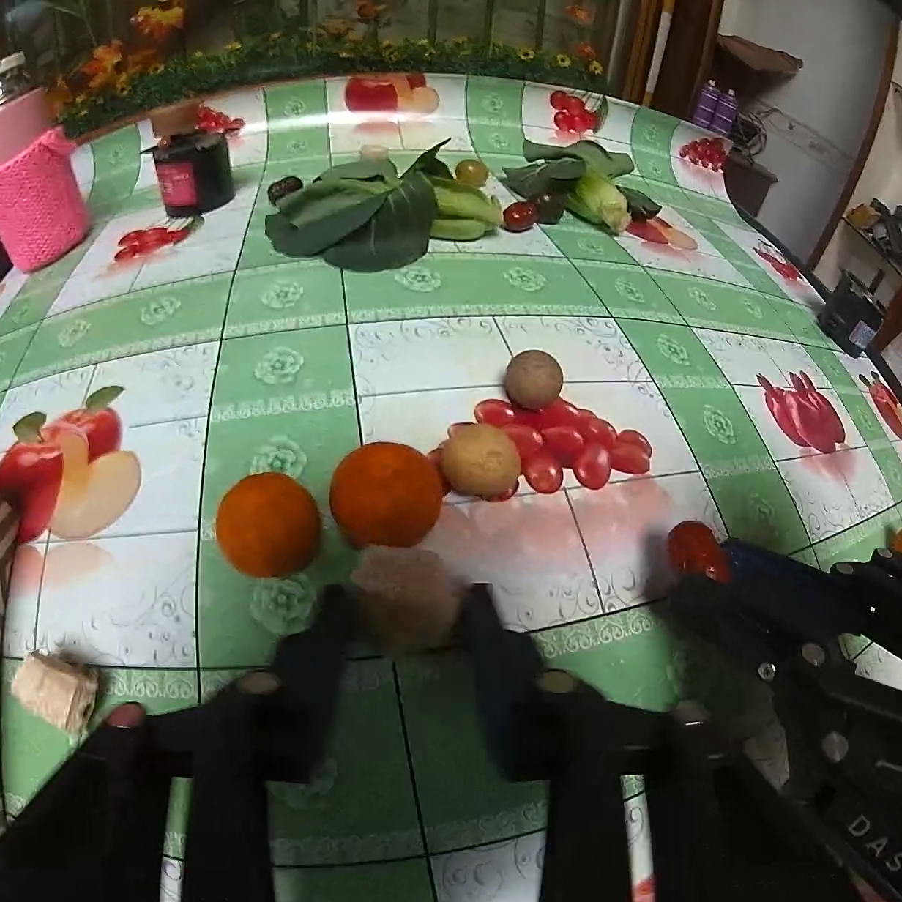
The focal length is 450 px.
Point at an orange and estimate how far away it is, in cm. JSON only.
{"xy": [266, 520], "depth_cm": 11.6}
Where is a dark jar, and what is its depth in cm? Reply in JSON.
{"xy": [193, 170], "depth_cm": 23.1}
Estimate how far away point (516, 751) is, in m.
0.07
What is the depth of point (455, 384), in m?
0.17
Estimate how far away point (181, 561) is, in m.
0.13
